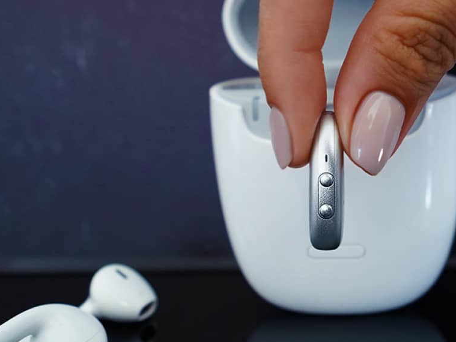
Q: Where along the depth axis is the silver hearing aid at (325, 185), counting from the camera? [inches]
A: approx. 8.0 in
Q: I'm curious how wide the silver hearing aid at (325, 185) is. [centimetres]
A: approx. 0.6 cm
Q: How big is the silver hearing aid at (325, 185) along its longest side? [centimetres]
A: approx. 2.6 cm
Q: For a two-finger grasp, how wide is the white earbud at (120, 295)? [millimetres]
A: approx. 16 mm
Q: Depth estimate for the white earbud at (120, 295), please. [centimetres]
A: approx. 24.8 cm
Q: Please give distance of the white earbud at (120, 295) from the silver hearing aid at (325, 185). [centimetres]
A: approx. 7.0 cm
